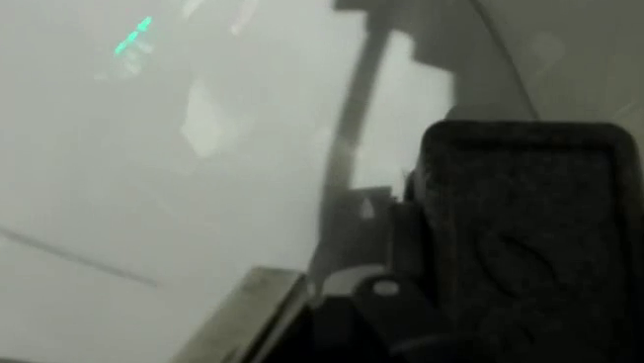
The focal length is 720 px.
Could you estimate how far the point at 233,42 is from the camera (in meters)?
0.210

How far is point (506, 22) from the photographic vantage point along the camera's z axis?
0.236 metres

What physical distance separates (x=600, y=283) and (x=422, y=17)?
0.117 meters

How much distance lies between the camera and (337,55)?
217 millimetres

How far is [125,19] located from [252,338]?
0.122m

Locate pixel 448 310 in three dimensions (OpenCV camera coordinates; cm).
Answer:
(2.4, 2.4, 13.6)

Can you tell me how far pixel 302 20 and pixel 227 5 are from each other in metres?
0.022

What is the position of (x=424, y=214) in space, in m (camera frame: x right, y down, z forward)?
(0.022, 0.007, 0.151)

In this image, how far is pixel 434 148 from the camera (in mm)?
156

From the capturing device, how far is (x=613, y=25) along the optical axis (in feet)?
0.825

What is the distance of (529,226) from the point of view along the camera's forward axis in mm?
145

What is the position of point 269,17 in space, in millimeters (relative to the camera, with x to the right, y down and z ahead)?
(-15, -48, 213)

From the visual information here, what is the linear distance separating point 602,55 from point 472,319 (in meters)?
0.151

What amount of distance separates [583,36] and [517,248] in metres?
0.133

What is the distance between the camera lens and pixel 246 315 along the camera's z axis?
4.50 inches

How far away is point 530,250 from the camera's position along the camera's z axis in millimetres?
142

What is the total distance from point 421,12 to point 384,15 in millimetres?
13

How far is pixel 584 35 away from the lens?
0.807ft
